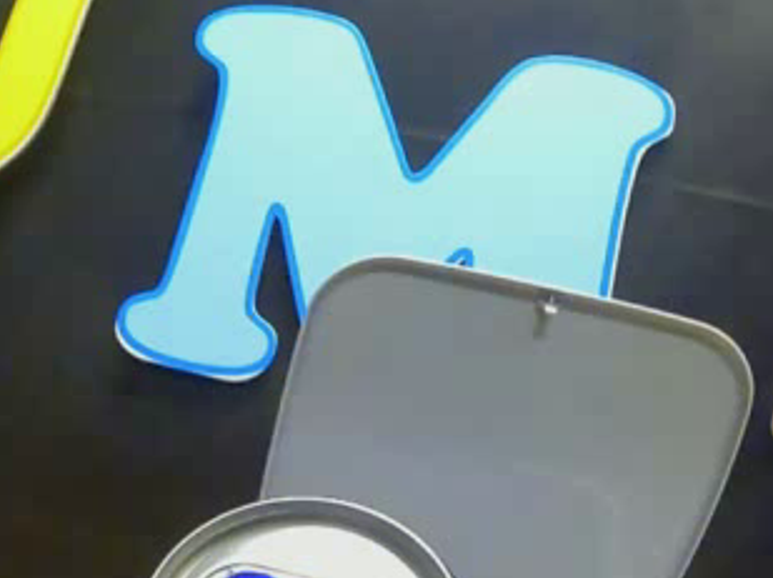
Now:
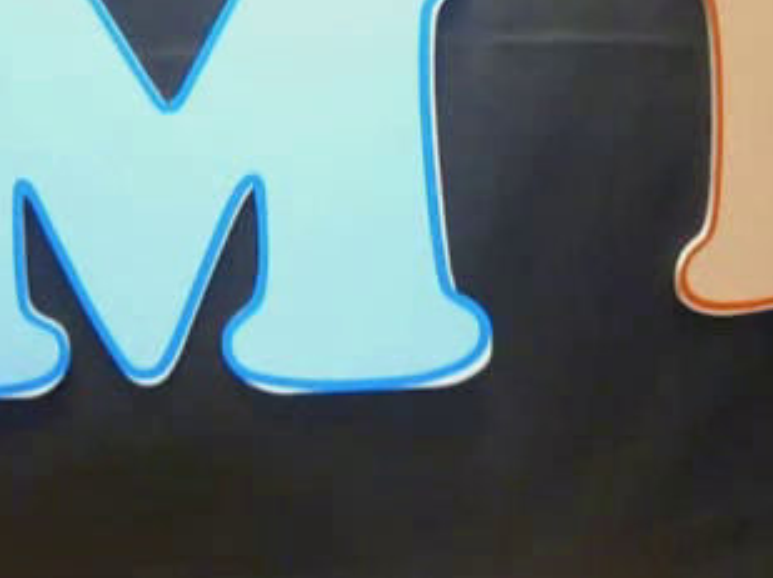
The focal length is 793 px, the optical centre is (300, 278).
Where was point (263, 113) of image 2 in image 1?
[487, 204]
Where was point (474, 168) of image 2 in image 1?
[638, 284]
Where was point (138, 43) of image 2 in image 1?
[400, 119]
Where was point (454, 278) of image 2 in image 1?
hidden
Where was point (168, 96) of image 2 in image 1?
[415, 169]
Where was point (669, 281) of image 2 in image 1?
[768, 417]
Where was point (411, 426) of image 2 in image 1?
hidden
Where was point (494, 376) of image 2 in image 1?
hidden
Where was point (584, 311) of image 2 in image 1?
hidden
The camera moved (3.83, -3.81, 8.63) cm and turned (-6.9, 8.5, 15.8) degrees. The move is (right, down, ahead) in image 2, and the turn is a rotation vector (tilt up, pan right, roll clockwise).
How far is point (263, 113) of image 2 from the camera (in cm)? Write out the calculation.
In image 1: (487, 204)
Lens distortion: too large to triangulate
Depth by eye: about 41.0 cm
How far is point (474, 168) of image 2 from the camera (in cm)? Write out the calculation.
In image 1: (638, 284)
Lens distortion: too large to triangulate
Depth by eye: about 42.3 cm
